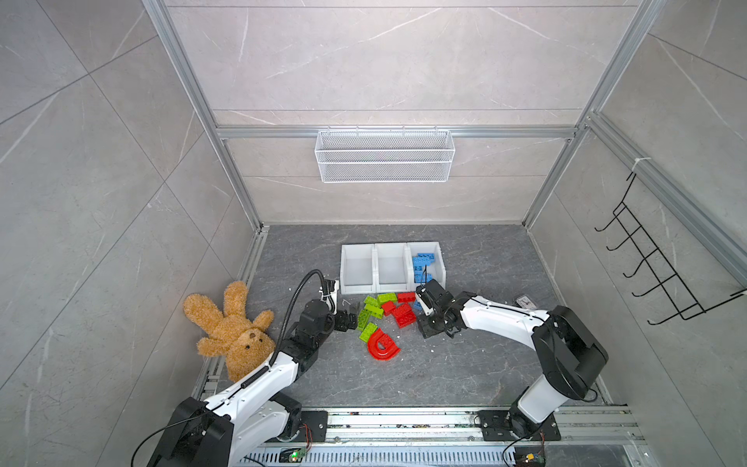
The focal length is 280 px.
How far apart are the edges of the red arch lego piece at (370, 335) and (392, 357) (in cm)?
9.7
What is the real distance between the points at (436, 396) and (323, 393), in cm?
32.1
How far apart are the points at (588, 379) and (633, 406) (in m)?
0.53
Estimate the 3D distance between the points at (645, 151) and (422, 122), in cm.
60.3
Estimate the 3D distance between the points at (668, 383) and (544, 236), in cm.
63.3
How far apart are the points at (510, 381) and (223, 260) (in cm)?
102.3
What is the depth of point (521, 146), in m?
1.00
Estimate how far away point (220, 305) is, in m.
0.90
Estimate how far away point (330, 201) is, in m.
1.18
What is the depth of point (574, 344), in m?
0.50
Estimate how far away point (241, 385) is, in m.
0.48
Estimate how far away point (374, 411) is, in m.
0.78
